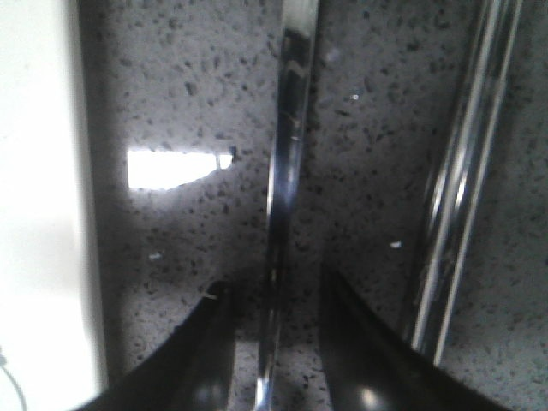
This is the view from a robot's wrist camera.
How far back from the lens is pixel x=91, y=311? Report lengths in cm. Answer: Roughly 12.7 centimeters
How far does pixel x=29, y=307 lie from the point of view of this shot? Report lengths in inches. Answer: Roughly 5.1 inches
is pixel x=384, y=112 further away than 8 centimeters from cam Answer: Yes
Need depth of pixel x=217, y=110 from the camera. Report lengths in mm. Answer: Roughly 112 millimeters
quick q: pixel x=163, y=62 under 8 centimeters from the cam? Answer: No
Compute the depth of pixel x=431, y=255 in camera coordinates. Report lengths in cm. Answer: Roughly 12.2 centimeters
